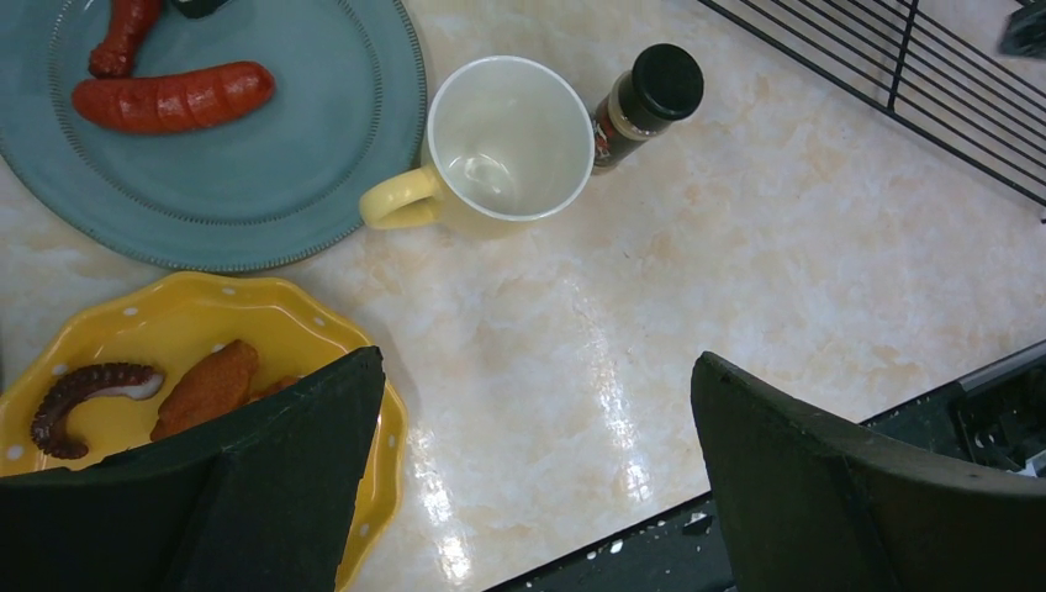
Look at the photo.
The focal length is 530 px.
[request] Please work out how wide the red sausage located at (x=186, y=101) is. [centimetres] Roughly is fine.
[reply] Just about 3 cm.
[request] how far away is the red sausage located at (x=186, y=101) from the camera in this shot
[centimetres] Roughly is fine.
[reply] Its depth is about 27 cm.
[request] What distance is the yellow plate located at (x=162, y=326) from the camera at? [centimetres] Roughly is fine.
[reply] That's 28 cm.
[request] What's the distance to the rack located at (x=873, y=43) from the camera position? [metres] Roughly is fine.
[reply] 0.45 m, roughly.
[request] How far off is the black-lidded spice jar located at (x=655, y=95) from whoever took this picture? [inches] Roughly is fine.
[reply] That's 11 in.
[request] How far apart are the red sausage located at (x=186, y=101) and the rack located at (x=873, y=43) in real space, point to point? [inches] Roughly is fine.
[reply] I'd say 20 in.
